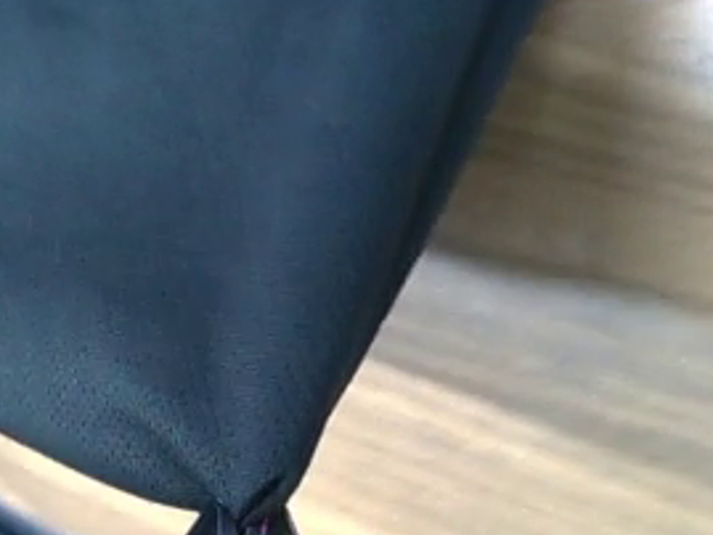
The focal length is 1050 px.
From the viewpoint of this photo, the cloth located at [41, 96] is 19 cm away.
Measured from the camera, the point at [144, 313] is 16 cm away.
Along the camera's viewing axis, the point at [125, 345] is 16 cm out.
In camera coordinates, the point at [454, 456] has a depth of 21 cm.
